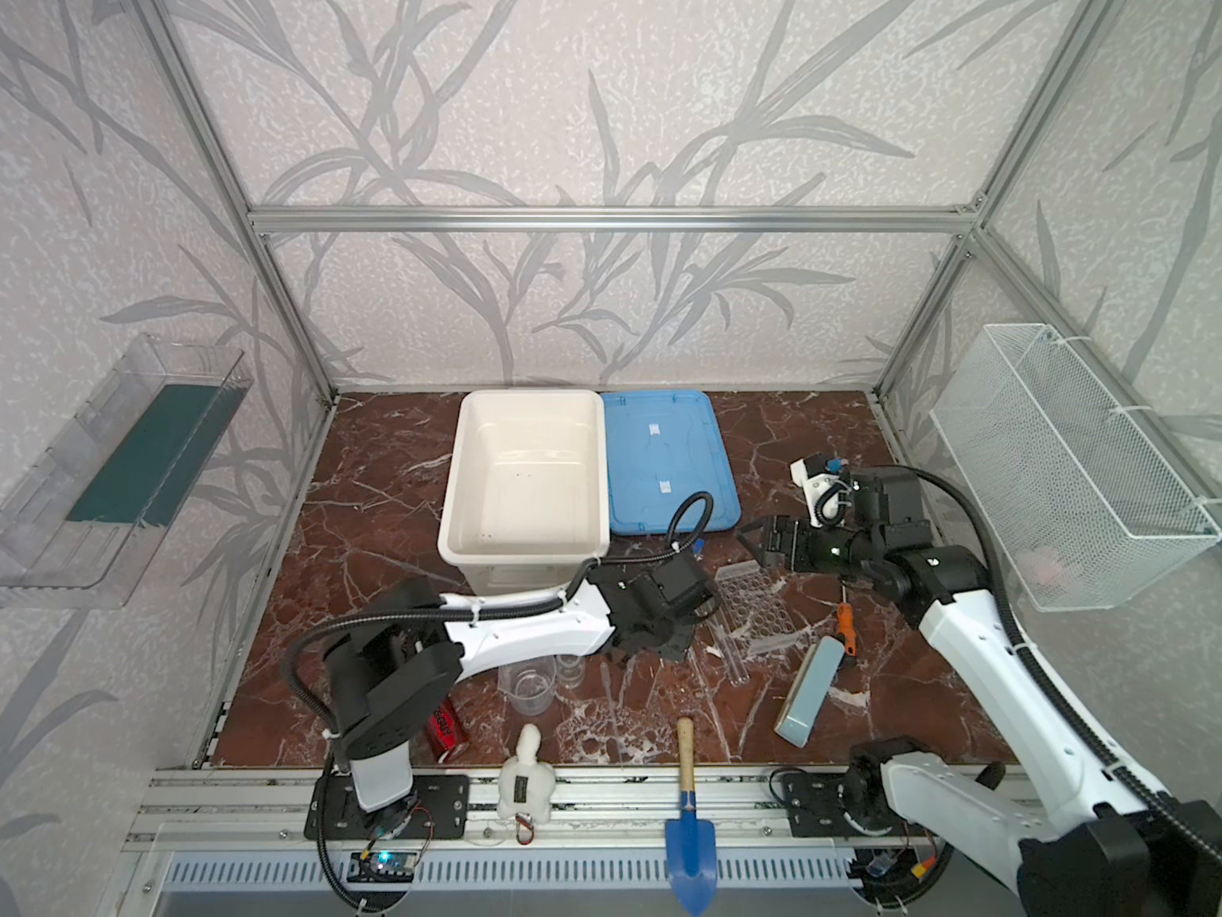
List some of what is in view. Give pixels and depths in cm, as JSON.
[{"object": "white wire mesh basket", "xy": [1081, 503], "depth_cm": 64.6}, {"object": "teal grey rectangular box", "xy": [820, 669], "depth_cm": 81.5}]
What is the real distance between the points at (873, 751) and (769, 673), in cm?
20.9
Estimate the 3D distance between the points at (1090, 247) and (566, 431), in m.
0.79
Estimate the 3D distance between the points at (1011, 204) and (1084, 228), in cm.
15.1
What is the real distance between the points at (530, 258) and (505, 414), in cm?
28.7
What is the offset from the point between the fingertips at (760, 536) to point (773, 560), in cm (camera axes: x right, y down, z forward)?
-1.2, 1.5, -9.0
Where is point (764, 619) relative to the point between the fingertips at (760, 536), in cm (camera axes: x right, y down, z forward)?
3.3, 14.1, 8.7
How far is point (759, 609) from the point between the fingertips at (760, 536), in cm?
17.2
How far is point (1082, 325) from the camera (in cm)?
80.0
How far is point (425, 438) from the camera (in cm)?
115.8
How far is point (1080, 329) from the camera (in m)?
0.80
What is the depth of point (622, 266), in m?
1.06
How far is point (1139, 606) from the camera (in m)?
0.71
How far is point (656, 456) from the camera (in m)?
1.12
